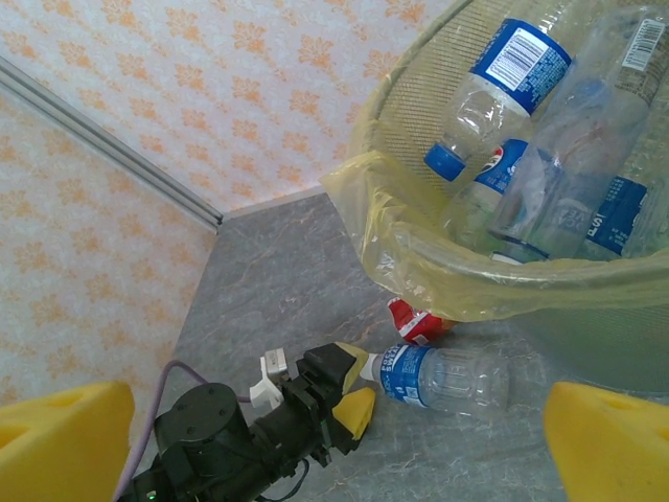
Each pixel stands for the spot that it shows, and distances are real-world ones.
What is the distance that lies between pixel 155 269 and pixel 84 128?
308 millimetres

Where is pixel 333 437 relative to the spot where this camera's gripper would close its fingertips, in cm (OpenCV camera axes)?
(-0.5, 15.8, 31.9)

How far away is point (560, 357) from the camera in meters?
0.349

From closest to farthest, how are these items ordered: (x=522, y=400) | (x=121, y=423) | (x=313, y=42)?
1. (x=121, y=423)
2. (x=522, y=400)
3. (x=313, y=42)

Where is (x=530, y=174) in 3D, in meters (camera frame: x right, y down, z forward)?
(0.121, -0.046, 0.256)

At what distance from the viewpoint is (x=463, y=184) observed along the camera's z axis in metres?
0.326

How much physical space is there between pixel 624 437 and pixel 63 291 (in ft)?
2.828

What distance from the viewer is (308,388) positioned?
1.329 ft

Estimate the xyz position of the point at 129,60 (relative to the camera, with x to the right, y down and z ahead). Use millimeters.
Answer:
(-331, -296, 640)

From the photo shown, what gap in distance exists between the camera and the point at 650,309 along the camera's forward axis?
0.211 meters

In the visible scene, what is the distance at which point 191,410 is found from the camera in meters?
0.334

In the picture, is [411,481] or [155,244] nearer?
[411,481]

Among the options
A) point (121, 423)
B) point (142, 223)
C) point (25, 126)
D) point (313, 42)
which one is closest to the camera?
point (121, 423)

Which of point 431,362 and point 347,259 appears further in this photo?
point 347,259

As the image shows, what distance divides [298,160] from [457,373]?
0.509m

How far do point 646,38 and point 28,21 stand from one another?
2.558ft

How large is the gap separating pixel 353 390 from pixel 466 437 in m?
0.150

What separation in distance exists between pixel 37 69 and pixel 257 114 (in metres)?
0.389

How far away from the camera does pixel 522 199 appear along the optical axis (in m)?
0.257

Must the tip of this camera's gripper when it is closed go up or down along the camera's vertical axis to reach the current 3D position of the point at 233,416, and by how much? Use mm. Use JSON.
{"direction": "down", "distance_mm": 101}

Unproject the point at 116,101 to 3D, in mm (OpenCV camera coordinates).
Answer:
(-400, -262, 729)

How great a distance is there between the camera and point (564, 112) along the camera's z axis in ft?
0.780

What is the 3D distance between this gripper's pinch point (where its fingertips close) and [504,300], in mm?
130

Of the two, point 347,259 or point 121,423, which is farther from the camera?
point 347,259

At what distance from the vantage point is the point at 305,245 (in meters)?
0.725

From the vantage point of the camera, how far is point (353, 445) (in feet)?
1.445

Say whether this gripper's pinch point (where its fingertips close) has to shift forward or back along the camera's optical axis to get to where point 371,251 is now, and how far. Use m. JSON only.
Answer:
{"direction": "forward", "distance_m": 0.155}
